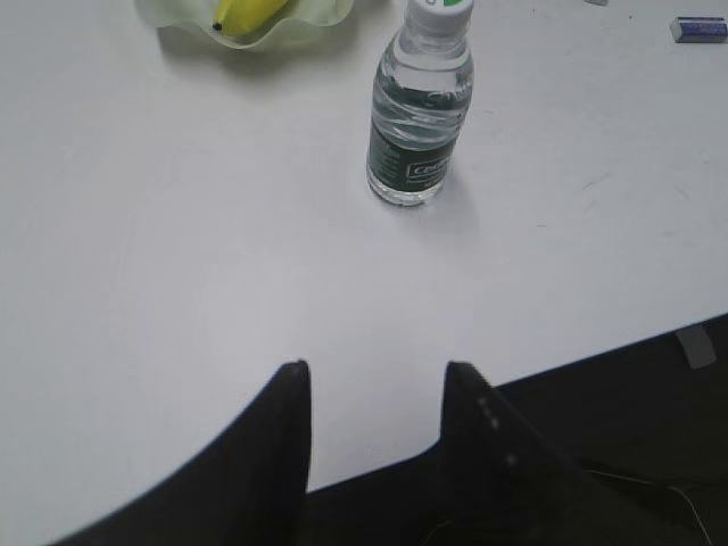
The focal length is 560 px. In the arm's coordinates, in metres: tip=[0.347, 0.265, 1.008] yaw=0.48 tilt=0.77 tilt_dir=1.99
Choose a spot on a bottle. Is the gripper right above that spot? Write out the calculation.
Bottle: pixel (421, 108)
Where the gripper would land: (345, 462)
Gap right in the picture ≈ 0.035 m
Gap up in the picture ≈ 0.181 m
Picture right, in the arm's axes = (cos(yaw), sin(yaw)) = (cos(0.48), sin(0.48)) = (0.887, 0.462)
Picture up, in the arm's axes = (-sin(yaw), cos(yaw)) = (-0.462, 0.887)
Move = gap right · picture right + gap up · picture up = 0.035 · (0.887, 0.462) + 0.181 · (-0.462, 0.887) = (-0.053, 0.177) m
New position = tip + move = (0.347, 0.265) + (-0.053, 0.177) = (0.294, 0.442) m
Distance to move = √((-0.053)² + 0.177²) = 0.185 m
Lined up (within 0.02 m)? 0.185 ≥ 0.02, so no
